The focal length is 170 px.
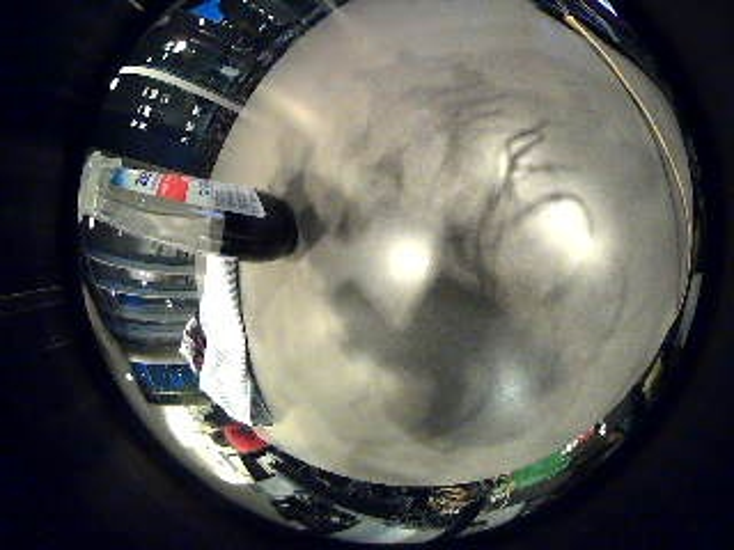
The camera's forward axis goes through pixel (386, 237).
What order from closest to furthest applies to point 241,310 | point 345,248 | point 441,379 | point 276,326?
point 441,379 < point 345,248 < point 276,326 < point 241,310

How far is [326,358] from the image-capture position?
4.14 inches

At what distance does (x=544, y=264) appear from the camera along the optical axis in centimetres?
6.2

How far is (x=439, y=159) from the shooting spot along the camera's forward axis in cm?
9.1

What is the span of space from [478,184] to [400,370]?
111 millimetres

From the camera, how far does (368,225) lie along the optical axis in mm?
105

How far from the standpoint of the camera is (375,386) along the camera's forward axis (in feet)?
0.284

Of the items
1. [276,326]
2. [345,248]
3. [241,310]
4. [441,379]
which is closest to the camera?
[441,379]

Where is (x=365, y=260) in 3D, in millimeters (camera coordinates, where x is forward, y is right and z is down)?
(102, -14, 18)

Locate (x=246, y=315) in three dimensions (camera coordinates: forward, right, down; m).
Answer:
(0.171, -0.190, 0.113)

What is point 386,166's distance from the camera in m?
0.106

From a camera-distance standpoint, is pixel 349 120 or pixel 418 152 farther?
pixel 349 120

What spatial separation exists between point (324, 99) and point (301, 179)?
99 millimetres

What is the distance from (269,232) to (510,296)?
14.6cm

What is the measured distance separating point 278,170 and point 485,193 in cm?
19.9

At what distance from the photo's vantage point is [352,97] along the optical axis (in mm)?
134

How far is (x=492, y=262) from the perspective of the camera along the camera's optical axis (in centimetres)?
7.3

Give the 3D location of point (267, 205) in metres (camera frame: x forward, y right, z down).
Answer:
(0.109, -0.090, -0.018)

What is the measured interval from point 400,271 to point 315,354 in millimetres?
101

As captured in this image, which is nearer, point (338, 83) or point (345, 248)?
point (345, 248)

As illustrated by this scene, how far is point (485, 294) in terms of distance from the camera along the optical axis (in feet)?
0.237

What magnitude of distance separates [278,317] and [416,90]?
0.745 ft
